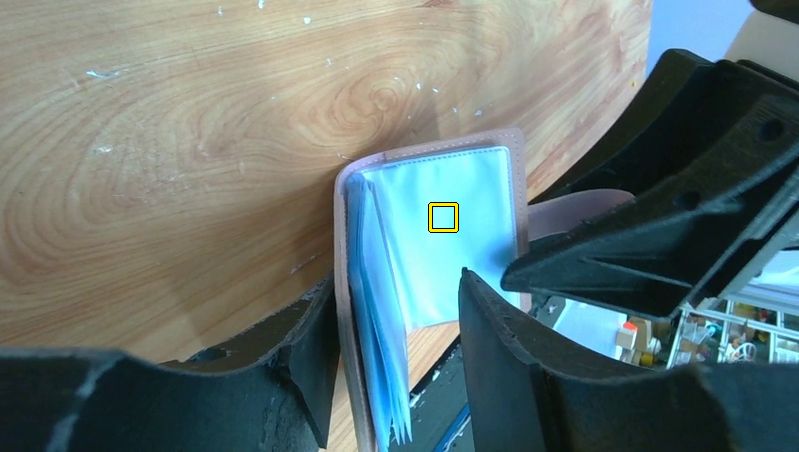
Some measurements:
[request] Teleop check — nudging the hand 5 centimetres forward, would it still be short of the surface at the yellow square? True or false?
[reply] false
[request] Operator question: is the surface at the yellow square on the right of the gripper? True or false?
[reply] true
